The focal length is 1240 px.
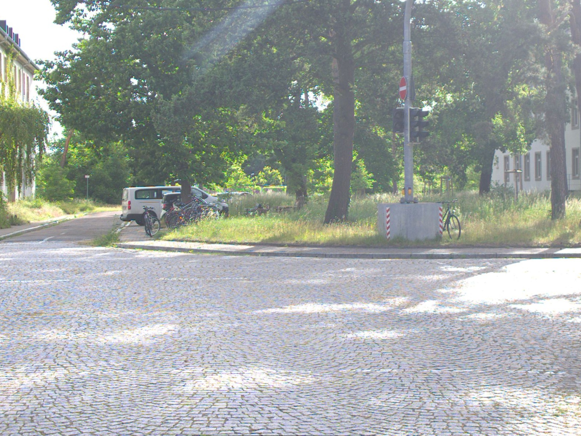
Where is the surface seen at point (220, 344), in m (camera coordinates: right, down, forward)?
(-0.68, 1.22, 12.04)

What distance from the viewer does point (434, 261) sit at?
2530 centimetres

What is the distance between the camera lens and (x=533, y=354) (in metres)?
11.6

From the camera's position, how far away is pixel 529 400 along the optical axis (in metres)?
9.08

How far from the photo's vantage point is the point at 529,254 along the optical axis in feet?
92.6

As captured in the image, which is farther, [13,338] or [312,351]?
[13,338]

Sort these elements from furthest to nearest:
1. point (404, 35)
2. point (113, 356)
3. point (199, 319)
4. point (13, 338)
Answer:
point (404, 35) > point (199, 319) > point (13, 338) > point (113, 356)

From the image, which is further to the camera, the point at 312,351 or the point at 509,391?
the point at 312,351

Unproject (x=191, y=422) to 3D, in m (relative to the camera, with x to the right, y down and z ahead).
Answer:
(-0.64, 1.31, 8.06)

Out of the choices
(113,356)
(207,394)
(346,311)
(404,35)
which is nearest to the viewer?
(207,394)

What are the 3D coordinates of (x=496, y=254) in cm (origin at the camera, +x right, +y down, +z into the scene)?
(467, 82, 2836)

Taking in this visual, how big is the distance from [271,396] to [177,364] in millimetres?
1736

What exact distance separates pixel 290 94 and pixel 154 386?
25.8 m

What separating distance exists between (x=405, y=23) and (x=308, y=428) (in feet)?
88.7

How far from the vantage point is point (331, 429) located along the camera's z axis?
7.84m

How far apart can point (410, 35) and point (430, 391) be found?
82.2 ft

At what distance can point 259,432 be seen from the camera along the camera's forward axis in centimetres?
774

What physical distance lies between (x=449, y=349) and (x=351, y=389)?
8.36 feet

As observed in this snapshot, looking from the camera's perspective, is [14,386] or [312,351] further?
[312,351]

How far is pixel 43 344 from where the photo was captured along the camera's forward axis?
39.6ft

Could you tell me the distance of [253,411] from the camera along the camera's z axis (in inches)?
332

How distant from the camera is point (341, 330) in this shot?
1327 cm

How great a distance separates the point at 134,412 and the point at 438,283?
11741 millimetres
